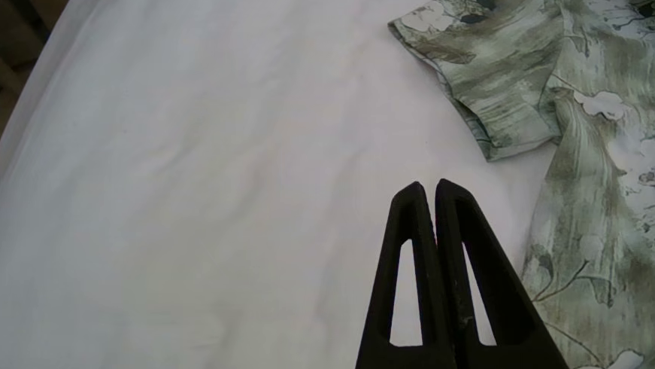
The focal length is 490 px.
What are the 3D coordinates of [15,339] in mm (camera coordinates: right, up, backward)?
(-195, -98, -327)

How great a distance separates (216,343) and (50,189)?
176mm

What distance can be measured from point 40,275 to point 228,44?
23.0 cm

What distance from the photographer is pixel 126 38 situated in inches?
17.83

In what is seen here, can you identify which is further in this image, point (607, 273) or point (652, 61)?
point (652, 61)

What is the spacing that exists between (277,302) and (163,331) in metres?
0.07

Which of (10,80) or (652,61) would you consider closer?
(652,61)

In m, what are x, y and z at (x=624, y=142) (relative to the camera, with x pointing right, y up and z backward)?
(0.211, 0.030, -0.325)

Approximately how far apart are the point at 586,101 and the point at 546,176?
7.4 cm

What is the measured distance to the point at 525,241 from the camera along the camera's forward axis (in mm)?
306

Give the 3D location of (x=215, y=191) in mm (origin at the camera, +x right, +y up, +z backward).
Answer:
(-78, -6, -362)

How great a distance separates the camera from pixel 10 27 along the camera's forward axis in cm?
143.5

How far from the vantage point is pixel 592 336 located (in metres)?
0.25

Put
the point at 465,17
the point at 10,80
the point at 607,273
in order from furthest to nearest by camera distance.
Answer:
the point at 10,80 > the point at 465,17 > the point at 607,273

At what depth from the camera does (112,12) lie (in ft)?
1.55

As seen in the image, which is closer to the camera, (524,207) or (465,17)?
(524,207)

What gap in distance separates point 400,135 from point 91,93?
25.0cm

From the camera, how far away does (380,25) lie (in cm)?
44.1

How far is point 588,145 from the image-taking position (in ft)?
1.02

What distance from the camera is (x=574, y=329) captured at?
259 mm

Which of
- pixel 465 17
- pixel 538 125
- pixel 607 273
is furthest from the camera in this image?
pixel 465 17

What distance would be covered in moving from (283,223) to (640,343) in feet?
0.76

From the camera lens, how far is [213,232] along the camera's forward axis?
1.131ft
